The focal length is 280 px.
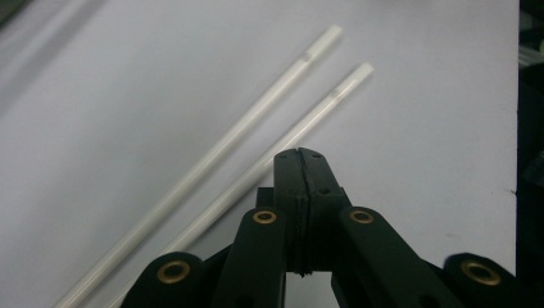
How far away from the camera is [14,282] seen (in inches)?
4.01

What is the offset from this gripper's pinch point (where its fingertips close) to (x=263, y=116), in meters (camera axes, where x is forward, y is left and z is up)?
(0.024, 0.014, 0.026)

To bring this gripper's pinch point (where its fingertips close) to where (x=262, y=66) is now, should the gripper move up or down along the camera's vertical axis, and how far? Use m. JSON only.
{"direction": "up", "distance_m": 0.055}

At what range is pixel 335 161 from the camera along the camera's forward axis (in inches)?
5.25

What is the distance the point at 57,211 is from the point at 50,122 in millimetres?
42

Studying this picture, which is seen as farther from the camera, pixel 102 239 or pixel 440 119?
pixel 440 119

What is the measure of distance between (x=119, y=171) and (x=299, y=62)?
10.5cm

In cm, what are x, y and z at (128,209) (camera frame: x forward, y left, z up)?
(11.5, 5.9, -2.3)

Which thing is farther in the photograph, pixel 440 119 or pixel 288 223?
pixel 440 119

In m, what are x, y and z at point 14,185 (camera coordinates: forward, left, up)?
(0.114, 0.106, -0.013)

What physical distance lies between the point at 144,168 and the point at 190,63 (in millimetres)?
60

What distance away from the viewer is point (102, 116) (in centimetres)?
12.9

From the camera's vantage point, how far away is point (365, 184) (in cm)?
13.1

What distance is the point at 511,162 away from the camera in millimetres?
143

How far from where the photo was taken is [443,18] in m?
0.177

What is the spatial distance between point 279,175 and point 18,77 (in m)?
0.137

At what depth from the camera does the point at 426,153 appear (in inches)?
5.51

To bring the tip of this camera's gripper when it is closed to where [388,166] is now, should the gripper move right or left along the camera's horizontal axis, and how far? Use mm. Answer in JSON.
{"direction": "right", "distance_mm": 47}

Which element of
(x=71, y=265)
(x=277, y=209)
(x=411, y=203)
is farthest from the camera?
(x=411, y=203)

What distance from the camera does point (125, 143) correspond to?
0.125 m

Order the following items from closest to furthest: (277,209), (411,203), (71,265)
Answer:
(277,209), (71,265), (411,203)

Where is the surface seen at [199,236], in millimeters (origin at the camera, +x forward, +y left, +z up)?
(114, 30, -34)

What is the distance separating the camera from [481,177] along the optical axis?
13.8cm

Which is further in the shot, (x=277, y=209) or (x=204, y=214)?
(x=204, y=214)

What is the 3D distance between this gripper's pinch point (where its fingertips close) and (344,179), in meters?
0.030

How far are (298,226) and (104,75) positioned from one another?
0.123 m

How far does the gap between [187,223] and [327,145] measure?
73mm
